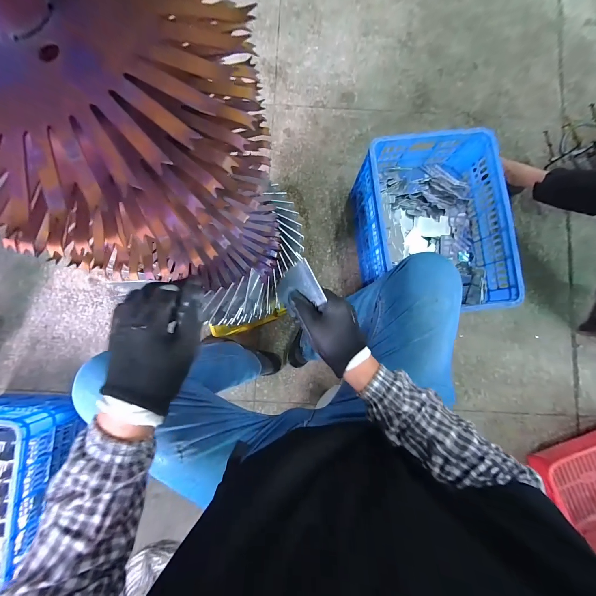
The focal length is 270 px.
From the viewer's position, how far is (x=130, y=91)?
0.130 metres

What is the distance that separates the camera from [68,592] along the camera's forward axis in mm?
244

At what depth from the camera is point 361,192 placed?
82.7 centimetres

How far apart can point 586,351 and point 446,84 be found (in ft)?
3.287

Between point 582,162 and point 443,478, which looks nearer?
point 443,478

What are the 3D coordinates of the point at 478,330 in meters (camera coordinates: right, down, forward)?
(0.609, 0.110, 0.920)

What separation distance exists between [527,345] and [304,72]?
1183 millimetres

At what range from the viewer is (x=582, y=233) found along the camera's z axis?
2.936ft

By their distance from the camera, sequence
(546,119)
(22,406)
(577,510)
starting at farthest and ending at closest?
(546,119) → (577,510) → (22,406)

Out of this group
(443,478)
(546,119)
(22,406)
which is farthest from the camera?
(546,119)

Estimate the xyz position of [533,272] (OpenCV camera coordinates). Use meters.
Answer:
(0.792, -0.086, 0.918)

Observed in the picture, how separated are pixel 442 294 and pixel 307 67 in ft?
2.968

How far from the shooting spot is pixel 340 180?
949 millimetres

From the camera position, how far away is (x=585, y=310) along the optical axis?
2.965ft

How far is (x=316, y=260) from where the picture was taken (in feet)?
3.069

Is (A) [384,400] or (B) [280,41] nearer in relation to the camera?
(A) [384,400]

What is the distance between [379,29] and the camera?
91.4cm

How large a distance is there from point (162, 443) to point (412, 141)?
895 millimetres

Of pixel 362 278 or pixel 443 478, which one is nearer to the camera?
pixel 443 478

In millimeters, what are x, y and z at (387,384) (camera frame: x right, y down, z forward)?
(120, 117, 364)

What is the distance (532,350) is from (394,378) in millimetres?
835

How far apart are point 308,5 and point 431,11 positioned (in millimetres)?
415

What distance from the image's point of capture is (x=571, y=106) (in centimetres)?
91.7
